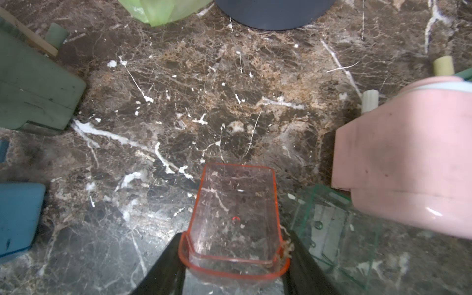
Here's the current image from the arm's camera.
Prompt: For the fingers to point straight at the pink sharpener, how much horizontal and vertical travel is needed?
Response: Right by 3.2 inches; up by 1.8 inches

